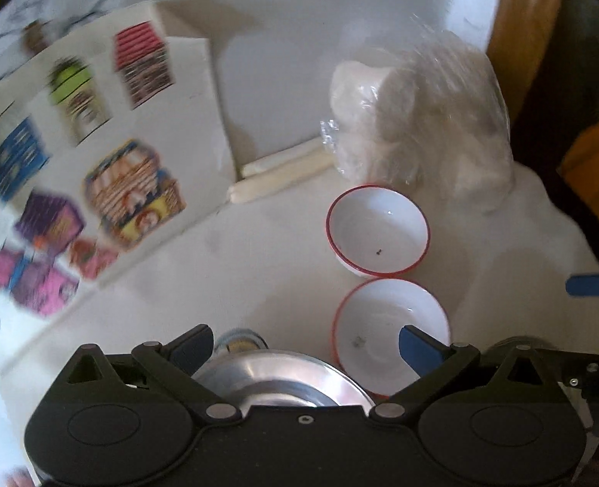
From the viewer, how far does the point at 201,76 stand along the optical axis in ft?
0.629

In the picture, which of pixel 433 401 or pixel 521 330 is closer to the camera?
pixel 433 401

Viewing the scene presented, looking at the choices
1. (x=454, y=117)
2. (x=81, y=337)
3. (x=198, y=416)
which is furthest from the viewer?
(x=81, y=337)

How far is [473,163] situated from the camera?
229 mm

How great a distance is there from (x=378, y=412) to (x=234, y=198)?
0.263 m

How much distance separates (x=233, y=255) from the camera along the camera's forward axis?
27.4 centimetres

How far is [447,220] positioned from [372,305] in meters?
0.137

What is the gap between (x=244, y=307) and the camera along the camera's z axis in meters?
0.248

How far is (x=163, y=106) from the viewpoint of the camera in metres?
0.191

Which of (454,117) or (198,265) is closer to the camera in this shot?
(454,117)

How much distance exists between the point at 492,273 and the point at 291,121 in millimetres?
265

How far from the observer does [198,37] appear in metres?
0.162

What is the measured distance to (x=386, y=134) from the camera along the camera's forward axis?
0.221 m

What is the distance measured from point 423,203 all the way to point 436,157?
0.057 meters

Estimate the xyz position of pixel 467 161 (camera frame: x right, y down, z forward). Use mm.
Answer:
(160, -80, 233)

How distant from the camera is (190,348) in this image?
108 millimetres

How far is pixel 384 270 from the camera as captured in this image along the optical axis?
0.254 meters

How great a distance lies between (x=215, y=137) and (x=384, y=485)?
268 millimetres

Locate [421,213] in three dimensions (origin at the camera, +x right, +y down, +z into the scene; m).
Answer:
(0.110, -0.027, 0.241)

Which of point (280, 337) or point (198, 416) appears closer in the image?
point (198, 416)

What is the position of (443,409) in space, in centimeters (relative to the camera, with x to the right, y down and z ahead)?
(3.3, 3.8, 5.2)

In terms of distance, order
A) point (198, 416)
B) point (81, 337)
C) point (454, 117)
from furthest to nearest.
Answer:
1. point (81, 337)
2. point (454, 117)
3. point (198, 416)

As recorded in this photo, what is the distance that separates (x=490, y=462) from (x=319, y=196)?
284mm
